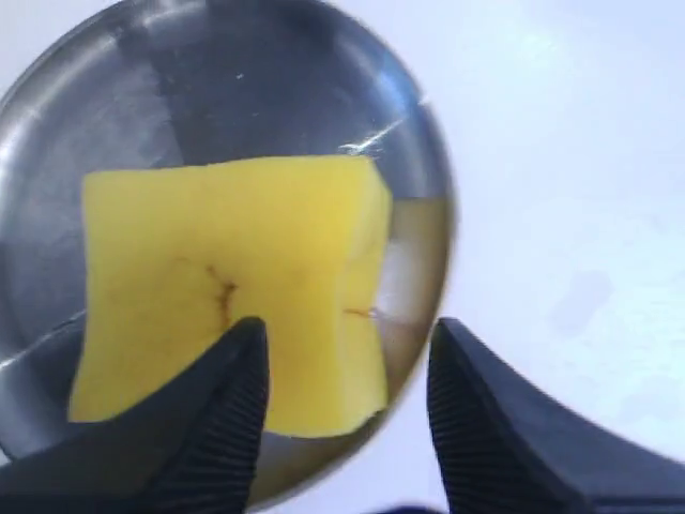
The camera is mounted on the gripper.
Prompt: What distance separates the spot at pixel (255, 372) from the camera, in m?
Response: 0.109

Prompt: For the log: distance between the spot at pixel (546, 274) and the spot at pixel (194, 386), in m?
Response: 0.195

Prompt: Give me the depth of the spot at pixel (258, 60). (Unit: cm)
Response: 26.8

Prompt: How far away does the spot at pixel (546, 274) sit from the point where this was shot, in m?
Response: 0.240

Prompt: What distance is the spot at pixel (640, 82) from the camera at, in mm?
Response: 240

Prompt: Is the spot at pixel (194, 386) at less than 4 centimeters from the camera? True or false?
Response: false

